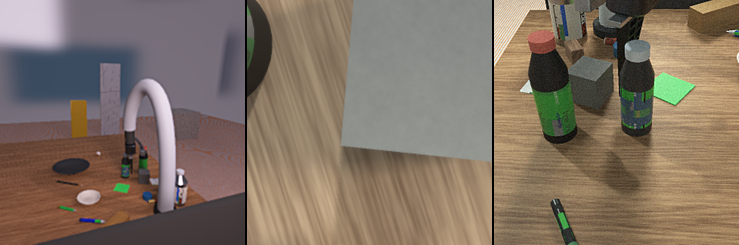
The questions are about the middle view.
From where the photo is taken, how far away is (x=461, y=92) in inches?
3.64

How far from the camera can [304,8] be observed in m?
0.153

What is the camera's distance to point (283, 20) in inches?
6.09

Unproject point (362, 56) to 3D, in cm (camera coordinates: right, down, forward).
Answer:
(-0.2, -1.5, 9.6)

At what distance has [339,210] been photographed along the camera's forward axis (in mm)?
154

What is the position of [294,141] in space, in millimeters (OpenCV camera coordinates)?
(-27, 7, 156)

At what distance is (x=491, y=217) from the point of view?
5.68 inches

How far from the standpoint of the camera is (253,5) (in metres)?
0.148

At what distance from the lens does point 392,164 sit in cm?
15.0

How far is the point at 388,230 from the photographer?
151 millimetres

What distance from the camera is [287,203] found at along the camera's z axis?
6.19 inches
